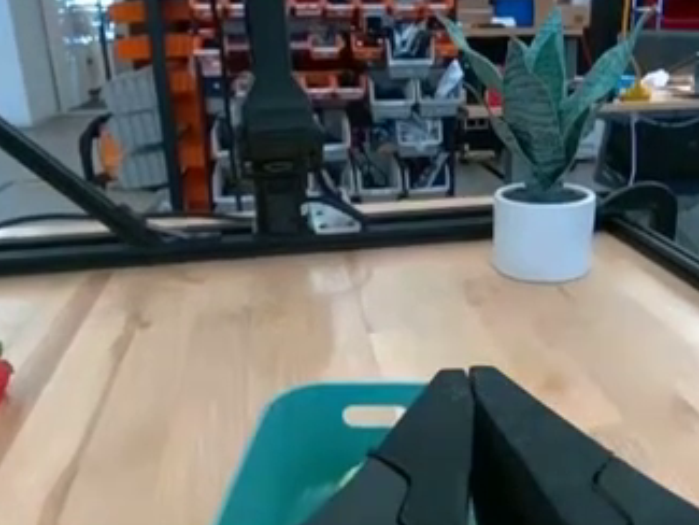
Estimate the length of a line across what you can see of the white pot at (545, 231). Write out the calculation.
Physical size ≈ 9.2 cm
Edges: (493, 234), (592, 234)
Size in pixels = 592 - 493 = 99 px
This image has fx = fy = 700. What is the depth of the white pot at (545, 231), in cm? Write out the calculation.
Distance = focal length × physical size / size in pixels = 700 × 9.2 / 99 = 65.1 cm
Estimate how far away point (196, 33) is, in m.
2.383
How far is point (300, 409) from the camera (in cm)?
35.7
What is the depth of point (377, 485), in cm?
6.6
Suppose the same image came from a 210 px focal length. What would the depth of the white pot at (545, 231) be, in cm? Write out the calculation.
Distance = focal length × physical size / size in pixels = 210 × 9.2 / 99 = 19.5 cm
